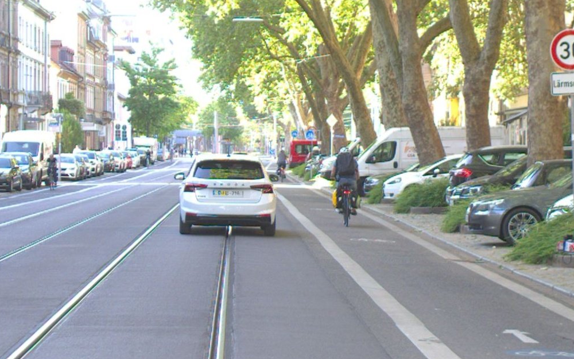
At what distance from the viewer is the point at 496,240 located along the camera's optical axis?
3358cm

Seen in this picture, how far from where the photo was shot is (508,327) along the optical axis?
17.6 metres

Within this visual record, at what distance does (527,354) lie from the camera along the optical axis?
597 inches

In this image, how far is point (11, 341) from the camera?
606 inches

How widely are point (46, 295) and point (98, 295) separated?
0.56 metres

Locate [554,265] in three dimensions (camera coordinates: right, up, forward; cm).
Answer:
(363, -116, 2677)

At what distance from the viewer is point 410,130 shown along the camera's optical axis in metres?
68.1

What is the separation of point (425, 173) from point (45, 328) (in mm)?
40353

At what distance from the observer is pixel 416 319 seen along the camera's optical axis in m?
18.0

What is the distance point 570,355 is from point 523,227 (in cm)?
1740

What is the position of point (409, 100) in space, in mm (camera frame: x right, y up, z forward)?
(4469, 2861, 71683)

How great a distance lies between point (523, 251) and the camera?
94.5ft

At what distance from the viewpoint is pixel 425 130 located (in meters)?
68.1

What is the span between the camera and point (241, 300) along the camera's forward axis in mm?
19275

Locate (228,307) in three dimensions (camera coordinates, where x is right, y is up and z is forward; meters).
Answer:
(-0.56, -1.20, 18.66)
